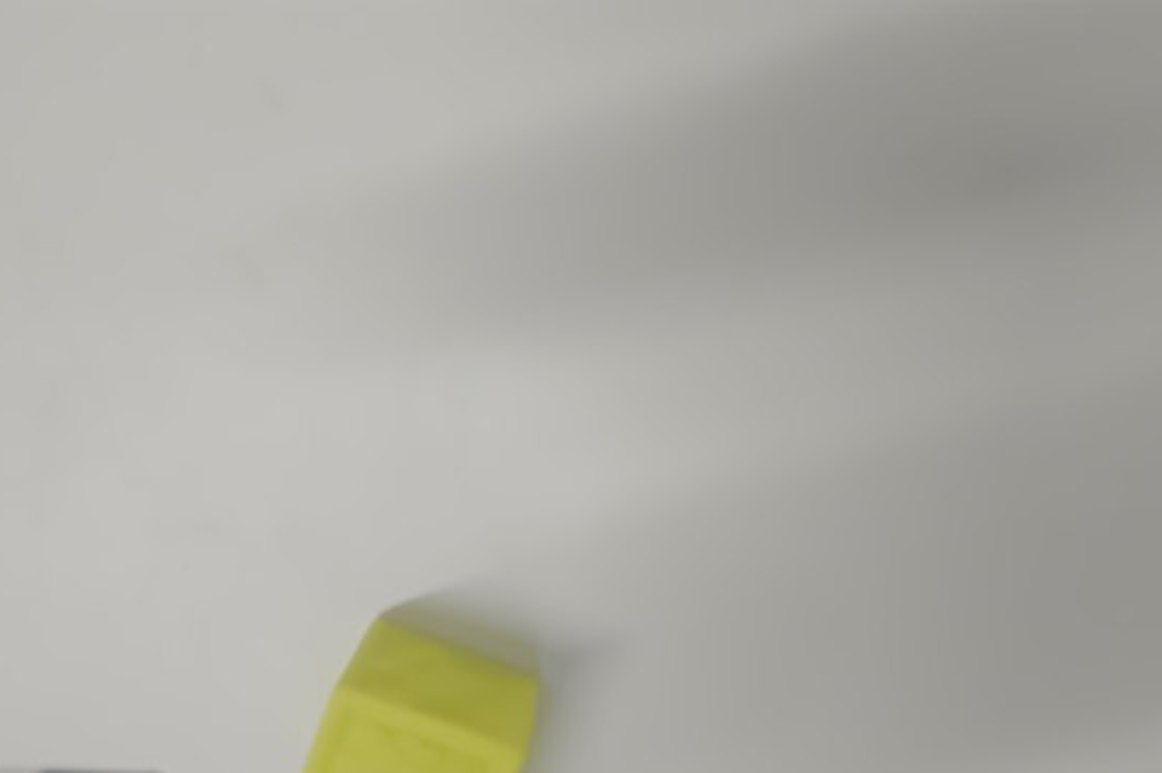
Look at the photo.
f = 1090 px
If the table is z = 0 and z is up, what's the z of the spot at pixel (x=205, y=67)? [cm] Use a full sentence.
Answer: Relative to the table, the height of the spot at pixel (x=205, y=67) is 0.0cm.
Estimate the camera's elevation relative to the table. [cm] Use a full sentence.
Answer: The lens's height over the table is 32.0cm.
